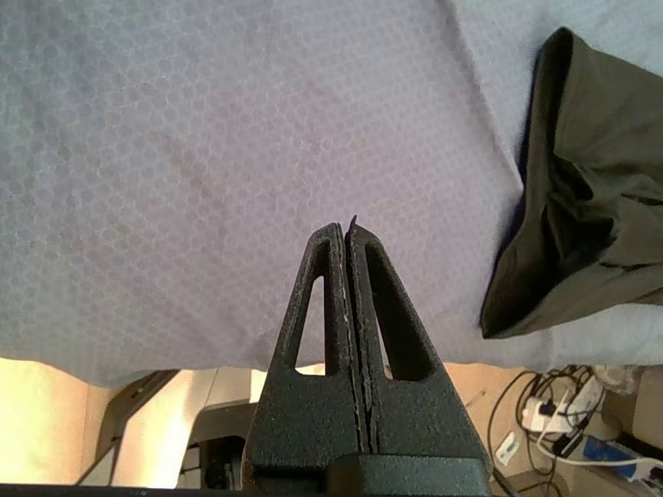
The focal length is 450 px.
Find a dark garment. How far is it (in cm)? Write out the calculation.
Pixel: (629, 230)
Edge pixels: (612, 56), (612, 305)
Span in the image = 305 - 56 = 249 px
True span ≈ 19.8 cm
Depth = focal length × true span / span in the image = 450 × 19.8 / 249 = 35.8 cm
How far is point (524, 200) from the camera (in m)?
0.34
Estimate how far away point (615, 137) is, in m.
0.35
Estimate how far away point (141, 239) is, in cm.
23.8
